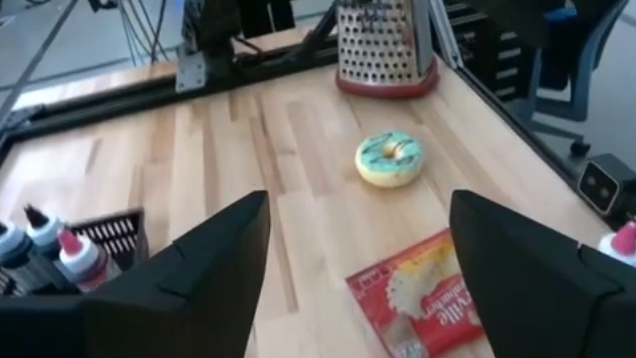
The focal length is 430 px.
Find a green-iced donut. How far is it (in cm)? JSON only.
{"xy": [389, 159], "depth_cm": 51.3}
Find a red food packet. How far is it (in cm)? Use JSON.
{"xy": [409, 290], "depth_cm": 38.7}
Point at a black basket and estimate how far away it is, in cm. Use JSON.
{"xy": [113, 232], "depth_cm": 47.0}
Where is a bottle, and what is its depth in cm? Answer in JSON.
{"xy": [93, 268], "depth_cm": 37.9}
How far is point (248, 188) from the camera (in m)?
0.549
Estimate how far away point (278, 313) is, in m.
0.406
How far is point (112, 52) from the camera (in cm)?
312.9
